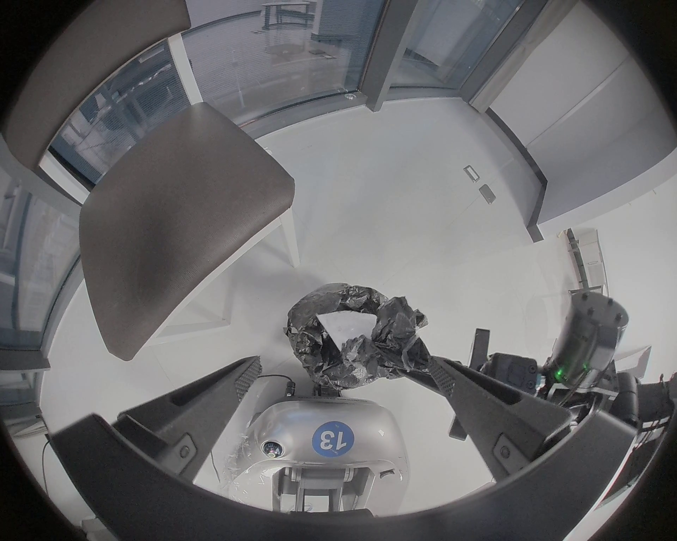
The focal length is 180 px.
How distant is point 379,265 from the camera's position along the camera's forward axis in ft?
2.297

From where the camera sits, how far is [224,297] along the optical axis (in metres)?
0.580

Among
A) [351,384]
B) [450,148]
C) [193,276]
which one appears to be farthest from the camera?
[450,148]

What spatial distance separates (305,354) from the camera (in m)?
0.368

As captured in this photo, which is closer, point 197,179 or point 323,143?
point 197,179

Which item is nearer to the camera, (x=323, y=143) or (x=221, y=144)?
(x=221, y=144)

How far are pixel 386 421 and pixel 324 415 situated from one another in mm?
159

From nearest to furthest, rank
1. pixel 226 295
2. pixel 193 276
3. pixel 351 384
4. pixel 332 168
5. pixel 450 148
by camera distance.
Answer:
1. pixel 193 276
2. pixel 351 384
3. pixel 226 295
4. pixel 332 168
5. pixel 450 148

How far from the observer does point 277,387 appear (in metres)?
0.555

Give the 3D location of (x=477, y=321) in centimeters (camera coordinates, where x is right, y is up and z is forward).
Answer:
(66.6, -24.3, 72.9)

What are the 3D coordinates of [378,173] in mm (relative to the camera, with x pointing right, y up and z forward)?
(189, 458, 791)

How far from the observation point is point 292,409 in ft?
1.173

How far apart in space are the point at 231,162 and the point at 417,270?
715 mm

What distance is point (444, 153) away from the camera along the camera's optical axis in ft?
3.015

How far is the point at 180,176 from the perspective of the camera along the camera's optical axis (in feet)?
0.641

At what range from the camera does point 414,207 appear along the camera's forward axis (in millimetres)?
783

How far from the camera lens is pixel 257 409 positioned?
52.2 centimetres

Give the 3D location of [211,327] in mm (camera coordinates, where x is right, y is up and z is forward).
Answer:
(-370, -164, 454)

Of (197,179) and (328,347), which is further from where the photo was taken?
(328,347)

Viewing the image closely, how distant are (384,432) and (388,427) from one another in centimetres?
1.9

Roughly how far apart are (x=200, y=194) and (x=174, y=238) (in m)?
0.067

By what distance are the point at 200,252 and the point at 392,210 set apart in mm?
740

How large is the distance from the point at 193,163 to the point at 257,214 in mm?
148
